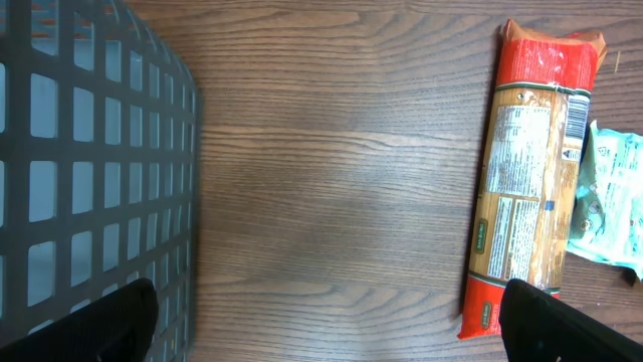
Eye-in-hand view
(1) how far left right up down to get on the white barcode label at (579, 101)
Solution: Right: 22.9 centimetres, up: 1.0 centimetres
(2) If the hand keeps moving straight where it points, how far until the fingertips are level with the teal packet at (606, 229)?
Solution: Roughly 17.3 centimetres
(3) How far is it, along the gripper's heading, from the fingertips to the white barcode label at (579, 101)?
Solution: Roughly 22.1 centimetres
(4) what sideways move puts the gripper in line with the teal packet at (606, 229)?
Solution: Right: 25.7 centimetres
